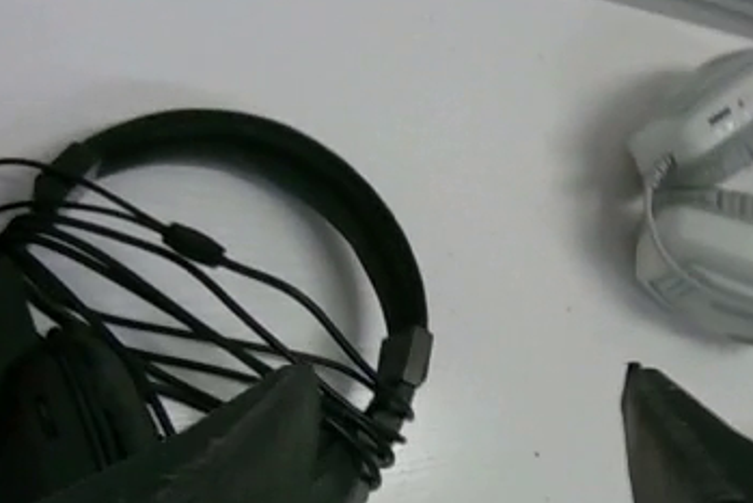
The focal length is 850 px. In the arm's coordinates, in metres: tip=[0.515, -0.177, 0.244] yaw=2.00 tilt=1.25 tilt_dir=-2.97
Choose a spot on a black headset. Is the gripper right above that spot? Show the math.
Black headset: pixel (39, 409)
Spot straight below the gripper: (131, 466)
Gap right in the picture ≈ -0.043 m
Gap up in the picture ≈ 0.011 m
Picture right, in the arm's axes = (cos(yaw), sin(yaw)) = (cos(2.00), sin(2.00)) = (-0.416, 0.909)
Picture up, in the arm's axes = (-sin(yaw), cos(yaw)) = (-0.909, -0.416)
Move = gap right × picture right + gap up × picture up = -0.043 × (-0.416, 0.909) + 0.011 × (-0.909, -0.416) = (0.008, -0.044) m
New position = tip + move = (0.515, -0.177) + (0.008, -0.044) = (0.523, -0.221) m
Length of the move = √(0.008² + (-0.044)²) = 0.045 m
Lined up (within 0.02 m)? 0.045 ≥ 0.02, so no
